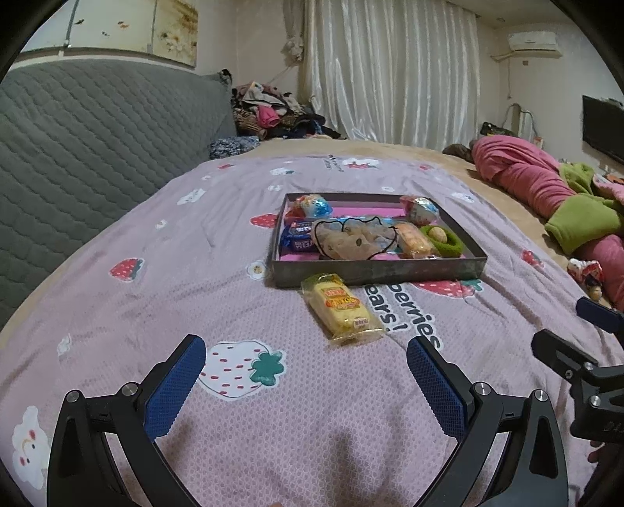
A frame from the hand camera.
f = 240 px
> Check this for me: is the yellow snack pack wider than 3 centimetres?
Yes.
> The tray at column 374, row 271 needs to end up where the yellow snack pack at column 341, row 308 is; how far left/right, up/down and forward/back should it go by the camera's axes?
4.9 centimetres left, 3.4 centimetres down, 6.0 centimetres back.
